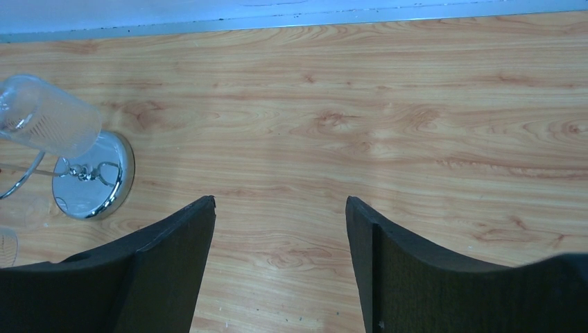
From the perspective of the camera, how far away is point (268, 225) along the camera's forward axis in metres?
0.394

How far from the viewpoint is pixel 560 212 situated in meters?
0.318

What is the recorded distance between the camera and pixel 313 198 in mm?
388

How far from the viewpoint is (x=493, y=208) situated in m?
0.334

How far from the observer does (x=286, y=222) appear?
390 mm

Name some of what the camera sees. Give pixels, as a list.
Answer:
- wine glass rack (104,198)

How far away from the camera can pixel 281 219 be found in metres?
0.392

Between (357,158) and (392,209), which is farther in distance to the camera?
(357,158)

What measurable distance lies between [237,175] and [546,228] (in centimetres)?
36.9

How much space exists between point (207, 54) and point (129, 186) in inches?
9.60

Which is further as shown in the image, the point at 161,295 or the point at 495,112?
the point at 495,112

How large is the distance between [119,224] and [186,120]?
18.8 cm

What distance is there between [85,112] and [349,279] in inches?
15.12

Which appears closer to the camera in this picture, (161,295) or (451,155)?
(161,295)

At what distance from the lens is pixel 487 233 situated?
0.330 metres

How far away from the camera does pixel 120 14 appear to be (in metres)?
0.532

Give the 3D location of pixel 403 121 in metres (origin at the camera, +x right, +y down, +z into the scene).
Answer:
(0.145, -0.055, 0.381)

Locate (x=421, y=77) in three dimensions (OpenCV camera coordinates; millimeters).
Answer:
(171, -114, 389)
